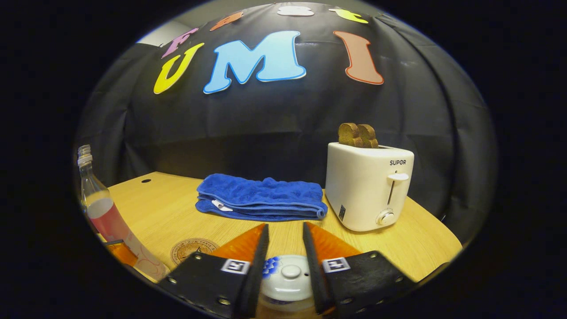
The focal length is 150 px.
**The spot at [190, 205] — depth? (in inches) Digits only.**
11.3

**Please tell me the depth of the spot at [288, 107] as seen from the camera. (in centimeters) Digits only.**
38.0

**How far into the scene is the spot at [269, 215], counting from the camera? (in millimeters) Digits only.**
270

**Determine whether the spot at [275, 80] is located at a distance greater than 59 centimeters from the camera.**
no

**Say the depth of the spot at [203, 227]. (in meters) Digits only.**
0.211

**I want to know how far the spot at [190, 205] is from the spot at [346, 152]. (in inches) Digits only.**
14.9

